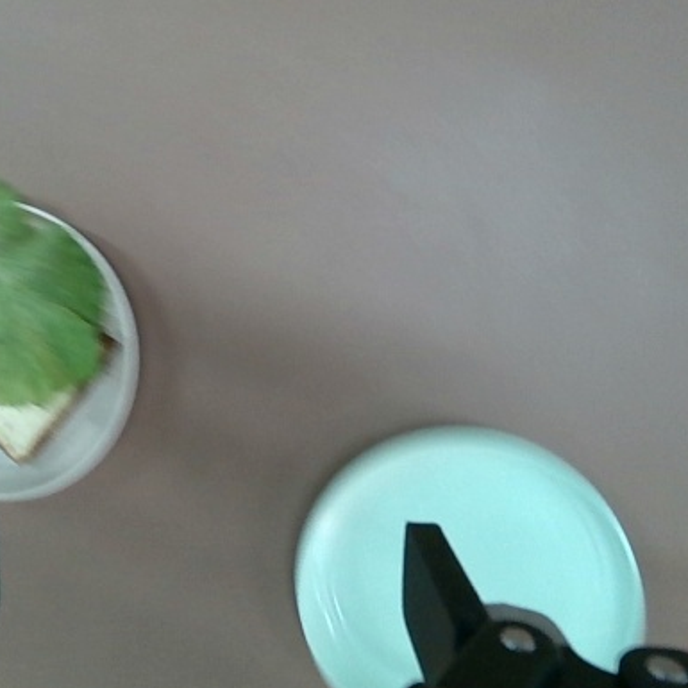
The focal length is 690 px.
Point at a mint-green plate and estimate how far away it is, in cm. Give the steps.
Position in the image: (540, 544)
Edges: (294, 590), (621, 530)
Span in pixels = sqrt((621 - 294)^2 + (590 - 530)^2) = 332 px
True span ≈ 19.6 cm
Distance from the camera = focal length * true span / span in pixels = 690 * 19.6 / 332 = 40.7 cm
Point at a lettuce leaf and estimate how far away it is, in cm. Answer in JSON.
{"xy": [20, 326], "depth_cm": 44.2}
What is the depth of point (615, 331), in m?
0.41
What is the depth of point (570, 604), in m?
0.41
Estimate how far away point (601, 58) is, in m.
0.41
